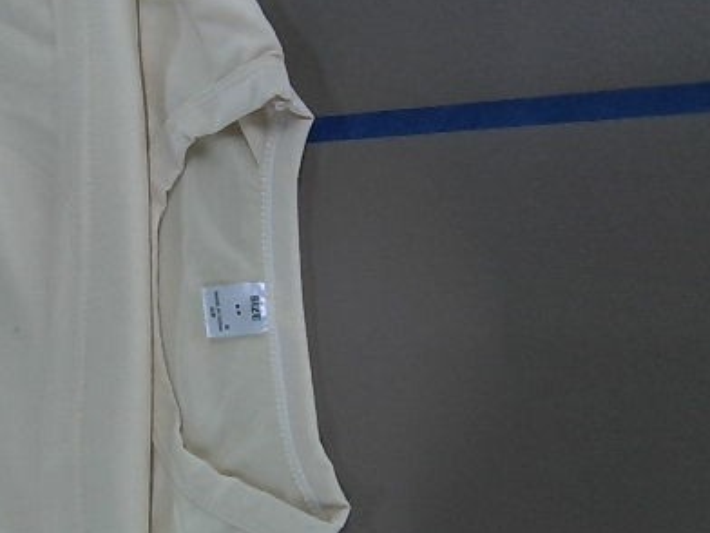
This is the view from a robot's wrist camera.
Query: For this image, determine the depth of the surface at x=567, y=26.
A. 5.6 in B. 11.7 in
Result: B.
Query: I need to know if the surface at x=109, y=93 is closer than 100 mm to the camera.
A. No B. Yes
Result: A.
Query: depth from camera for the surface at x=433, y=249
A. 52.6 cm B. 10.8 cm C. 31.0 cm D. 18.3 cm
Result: C.
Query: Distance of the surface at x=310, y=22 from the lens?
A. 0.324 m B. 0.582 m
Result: A.
